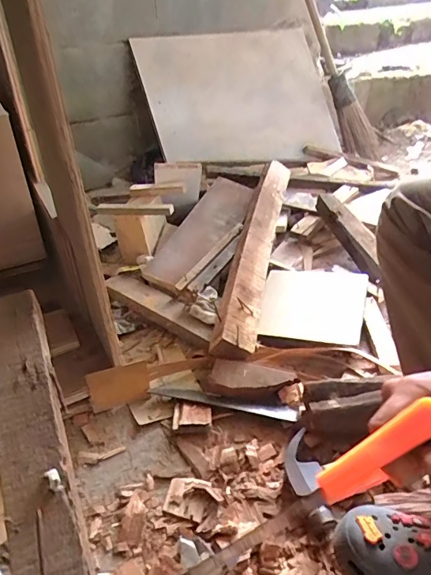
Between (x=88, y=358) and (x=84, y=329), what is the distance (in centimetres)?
5.8

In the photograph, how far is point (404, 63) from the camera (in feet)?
6.22

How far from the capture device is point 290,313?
35.42 inches

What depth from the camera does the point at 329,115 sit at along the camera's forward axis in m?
1.57

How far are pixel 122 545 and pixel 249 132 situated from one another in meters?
1.23

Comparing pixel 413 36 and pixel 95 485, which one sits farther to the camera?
pixel 413 36

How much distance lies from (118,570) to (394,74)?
1.99 m

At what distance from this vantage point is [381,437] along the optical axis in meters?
0.31

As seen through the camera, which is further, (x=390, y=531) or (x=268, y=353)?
(x=268, y=353)

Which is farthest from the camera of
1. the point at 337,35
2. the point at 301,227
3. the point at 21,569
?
the point at 337,35

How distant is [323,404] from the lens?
624mm

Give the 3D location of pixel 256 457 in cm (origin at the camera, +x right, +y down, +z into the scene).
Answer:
(5.8, 23.8, 62.4)

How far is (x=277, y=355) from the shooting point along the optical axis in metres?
0.74

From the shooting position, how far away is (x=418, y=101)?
1.90 meters

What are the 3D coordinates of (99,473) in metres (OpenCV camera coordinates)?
(-0.161, 0.258, 0.619)

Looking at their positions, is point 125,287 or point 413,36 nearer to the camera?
point 125,287

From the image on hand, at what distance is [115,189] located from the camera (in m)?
1.35

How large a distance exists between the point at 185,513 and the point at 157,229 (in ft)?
1.95

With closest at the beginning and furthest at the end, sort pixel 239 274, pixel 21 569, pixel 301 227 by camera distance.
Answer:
pixel 21 569 < pixel 239 274 < pixel 301 227

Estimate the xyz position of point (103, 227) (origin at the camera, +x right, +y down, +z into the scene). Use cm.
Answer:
(-26.4, -14.3, 105.3)

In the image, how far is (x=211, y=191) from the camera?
44.68 inches

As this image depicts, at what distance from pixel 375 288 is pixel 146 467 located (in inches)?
21.82

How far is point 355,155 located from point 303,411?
1.15m
